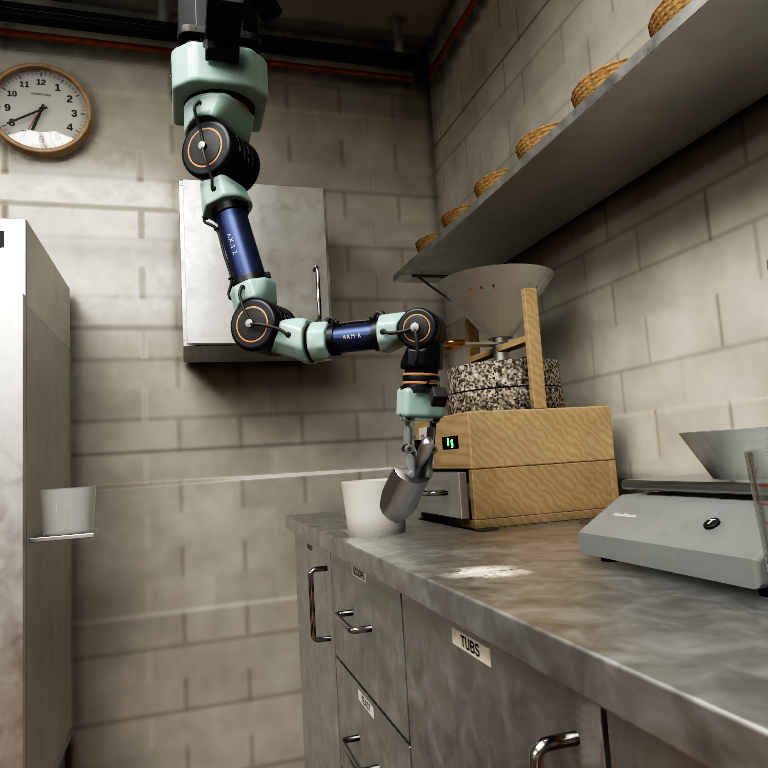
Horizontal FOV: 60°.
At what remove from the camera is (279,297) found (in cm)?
194.9

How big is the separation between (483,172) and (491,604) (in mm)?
1716

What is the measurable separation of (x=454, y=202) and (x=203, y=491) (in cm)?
131.5

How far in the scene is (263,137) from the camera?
7.652 ft

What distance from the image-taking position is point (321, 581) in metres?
1.63

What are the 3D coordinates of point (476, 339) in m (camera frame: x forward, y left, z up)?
(1.701, -0.238, 0.115)

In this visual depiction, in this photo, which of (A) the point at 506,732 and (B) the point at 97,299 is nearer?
(A) the point at 506,732

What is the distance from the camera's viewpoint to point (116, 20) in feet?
6.77

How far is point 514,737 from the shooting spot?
0.68 m

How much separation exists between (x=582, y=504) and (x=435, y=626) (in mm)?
615

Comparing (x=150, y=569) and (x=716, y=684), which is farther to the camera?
(x=150, y=569)

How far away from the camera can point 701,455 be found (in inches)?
32.47

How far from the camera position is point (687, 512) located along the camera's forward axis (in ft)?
2.55

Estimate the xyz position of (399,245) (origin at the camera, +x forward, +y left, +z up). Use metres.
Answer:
(2.433, -0.057, 0.511)

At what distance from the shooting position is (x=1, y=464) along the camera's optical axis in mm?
1385

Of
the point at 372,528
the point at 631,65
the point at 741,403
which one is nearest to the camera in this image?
the point at 631,65

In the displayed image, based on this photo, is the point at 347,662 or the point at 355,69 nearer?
the point at 347,662

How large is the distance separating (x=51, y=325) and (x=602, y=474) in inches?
56.30

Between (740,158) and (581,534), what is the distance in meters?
0.74

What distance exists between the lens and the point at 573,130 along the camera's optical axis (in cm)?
118.2

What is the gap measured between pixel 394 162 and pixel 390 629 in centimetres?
185.2

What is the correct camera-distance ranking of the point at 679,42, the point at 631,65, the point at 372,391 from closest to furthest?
the point at 679,42
the point at 631,65
the point at 372,391

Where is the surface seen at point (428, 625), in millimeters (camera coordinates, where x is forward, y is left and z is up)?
(915, -62, -335)
